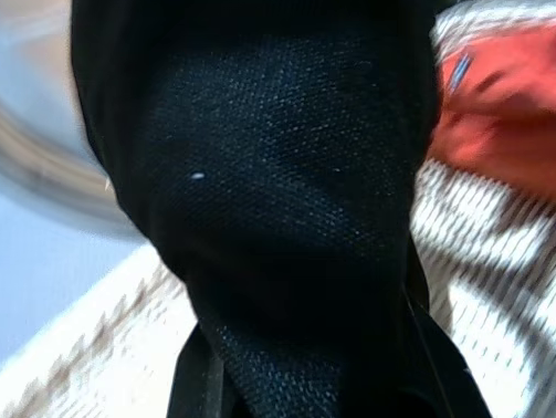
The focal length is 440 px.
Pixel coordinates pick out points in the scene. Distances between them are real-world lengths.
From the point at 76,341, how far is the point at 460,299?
0.191 metres

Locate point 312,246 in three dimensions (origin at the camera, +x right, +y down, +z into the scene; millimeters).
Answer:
(5, 6, 65)

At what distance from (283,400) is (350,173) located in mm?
35

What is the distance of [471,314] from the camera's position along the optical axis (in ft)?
0.718

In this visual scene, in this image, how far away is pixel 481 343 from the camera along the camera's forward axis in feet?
0.683

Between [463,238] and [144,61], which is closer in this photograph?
[144,61]

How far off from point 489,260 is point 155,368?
0.614 feet

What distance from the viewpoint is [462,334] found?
21.3 centimetres

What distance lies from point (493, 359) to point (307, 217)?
0.179 meters

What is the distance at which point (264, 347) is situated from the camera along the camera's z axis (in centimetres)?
6.6

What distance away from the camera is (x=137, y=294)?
8.36 inches

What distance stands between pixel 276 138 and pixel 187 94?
0.056ft

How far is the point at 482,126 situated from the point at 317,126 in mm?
220

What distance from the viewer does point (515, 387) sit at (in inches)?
7.51

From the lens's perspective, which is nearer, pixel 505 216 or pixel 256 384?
pixel 256 384

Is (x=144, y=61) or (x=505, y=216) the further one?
(x=505, y=216)

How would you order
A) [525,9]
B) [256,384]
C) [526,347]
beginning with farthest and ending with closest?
[525,9], [526,347], [256,384]

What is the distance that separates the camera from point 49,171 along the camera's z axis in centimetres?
35.6

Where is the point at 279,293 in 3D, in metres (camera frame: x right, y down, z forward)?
(0.000, 0.013, 0.066)

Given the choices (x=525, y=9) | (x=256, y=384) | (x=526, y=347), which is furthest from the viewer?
(x=525, y=9)

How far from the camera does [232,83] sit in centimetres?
6.8

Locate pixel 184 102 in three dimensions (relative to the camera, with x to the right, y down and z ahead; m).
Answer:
(-0.015, -0.017, 0.070)

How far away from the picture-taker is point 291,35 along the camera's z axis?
2.66 inches
